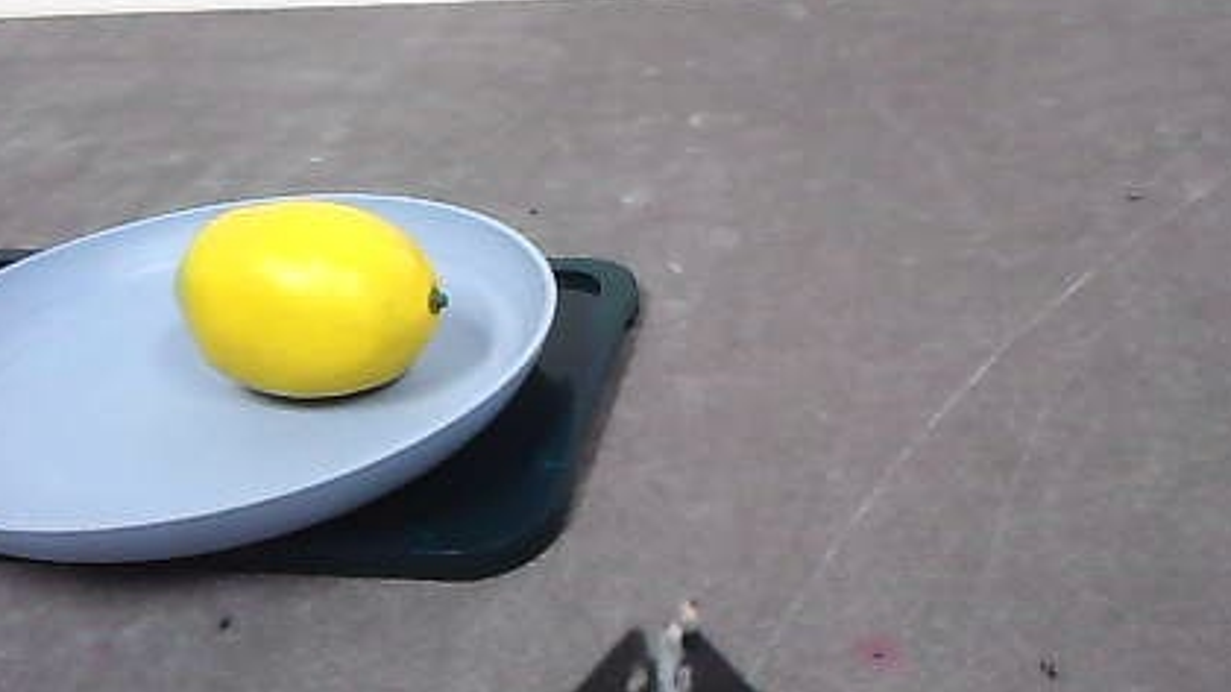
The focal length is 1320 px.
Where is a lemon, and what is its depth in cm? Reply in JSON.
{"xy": [309, 297], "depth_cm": 36.1}
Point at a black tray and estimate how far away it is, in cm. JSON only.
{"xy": [485, 508], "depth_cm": 35.2}
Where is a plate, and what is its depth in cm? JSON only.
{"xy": [42, 420], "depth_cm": 39.4}
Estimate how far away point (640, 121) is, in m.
0.600
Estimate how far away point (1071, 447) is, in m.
0.365
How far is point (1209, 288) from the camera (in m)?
0.433
